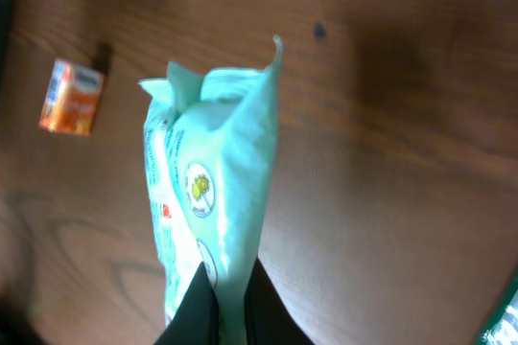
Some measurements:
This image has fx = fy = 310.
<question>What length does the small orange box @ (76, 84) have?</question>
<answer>2.9 in</answer>
